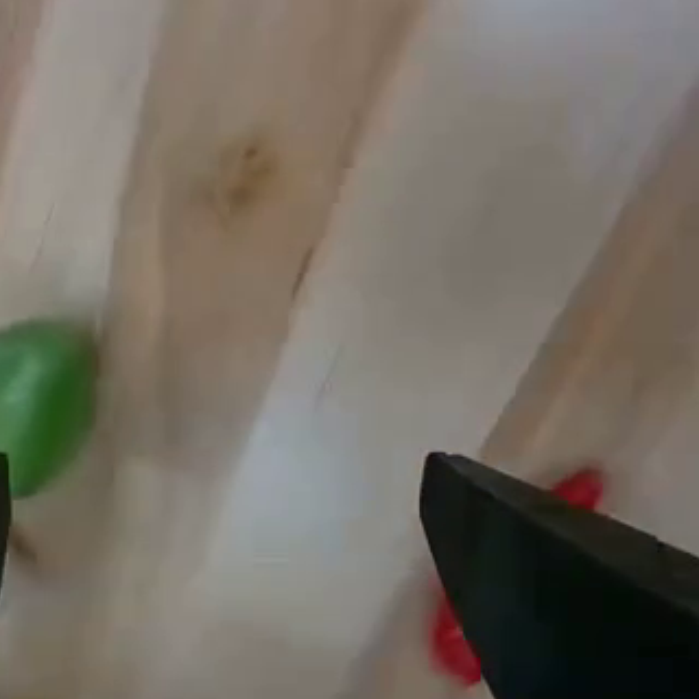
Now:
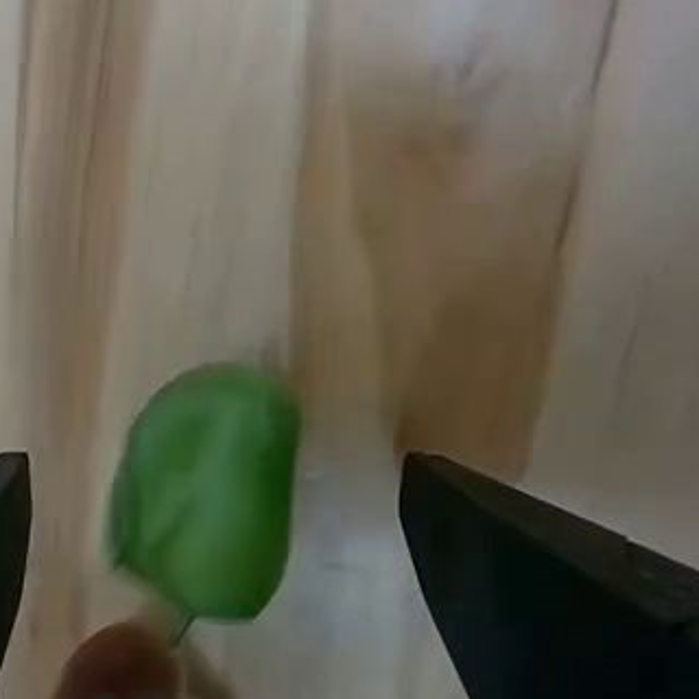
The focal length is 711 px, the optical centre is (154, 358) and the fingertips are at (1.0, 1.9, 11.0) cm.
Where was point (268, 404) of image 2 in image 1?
[62, 359]
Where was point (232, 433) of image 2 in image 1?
[33, 374]
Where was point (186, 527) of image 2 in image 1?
out of view
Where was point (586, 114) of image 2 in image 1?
[327, 201]
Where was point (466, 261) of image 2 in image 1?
[230, 288]
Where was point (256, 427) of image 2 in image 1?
[51, 372]
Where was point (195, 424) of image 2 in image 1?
[11, 363]
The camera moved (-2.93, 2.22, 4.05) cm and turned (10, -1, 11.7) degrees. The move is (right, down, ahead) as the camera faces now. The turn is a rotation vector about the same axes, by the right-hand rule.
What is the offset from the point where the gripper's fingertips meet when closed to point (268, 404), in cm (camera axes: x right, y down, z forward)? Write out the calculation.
Same point in image 1: (62, 359)
Lens distortion: small
Without the rotation = (62, 359) rotated by (-10, 1, -11.7) degrees = (88, 501)
Parallax in x = 88 - 268 = -180 px
Pixels from centre = 88 - 154 = -66 px
Depth = (focal length · move right - pixels from centre · move ahead) / parallax = (711 · (-2.93) - (-66) · 4.05) / (-180) = (-2083.23 - (-267.3)) / (-180) = -1815.93 / (-180) = 10.1 cm
Right of the camera = (x - centre x) · depth / focal length = (268 - 154) · 10.1 / 711 = 1.6 cm
Down from the camera = (y - centre y) · depth / focal length = (404 - 358) · 10.1 / 711 = 0.7 cm
From the fingertips = (right, down, depth) - fingertips = (1.6, 0.7, 10.1) - (1.0, 1.9, 11.0) = (0.6, -1.2, -0.9) cm
Between the fingers? maybe
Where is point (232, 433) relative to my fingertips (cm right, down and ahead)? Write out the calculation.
Same point in image 1: (33, 374)
Lens distortion: small
Without the rotation = (33, 374) rotated by (-10, 1, -11.7) degrees = (62, 523)
Parallax in x = 62 - 232 = -170 px
Pixels from centre = 62 - 154 = -92 px
Depth = (focal length · move right - pixels from centre · move ahead) / parallax = (711 · (-2.93) - (-92) · 4.05) / (-170) = (-2083.23 - (-372.6)) / (-170) = -1710.63 / (-170) = 10.1 cm
Right of the camera = (x - centre x) · depth / focal length = (232 - 154) · 10.1 / 711 = 1.1 cm
Down from the camera = (y - centre y) · depth / focal length = (433 - 358) · 10.1 / 711 = 1.1 cm
From the fingertips = (right, down, depth) - fingertips = (1.1, 1.1, 10.1) - (1.0, 1.9, 11.0) = (0.1, -0.8, -0.9) cm
Between the fingers? maybe
